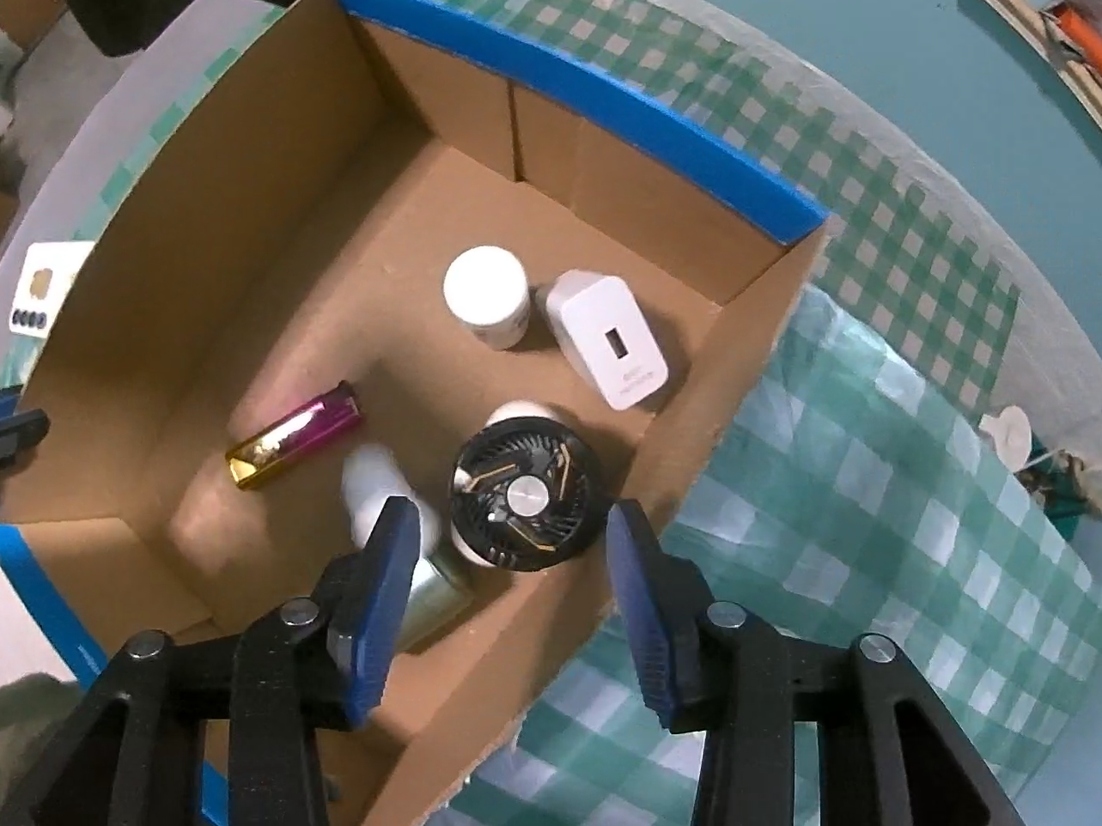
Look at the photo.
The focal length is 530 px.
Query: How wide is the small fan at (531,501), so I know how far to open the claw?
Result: 5.7 cm
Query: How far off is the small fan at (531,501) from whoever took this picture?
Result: 18.6 cm
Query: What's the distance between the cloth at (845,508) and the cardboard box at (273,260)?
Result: 33.2 cm
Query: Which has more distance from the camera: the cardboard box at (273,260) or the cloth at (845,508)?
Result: the cardboard box
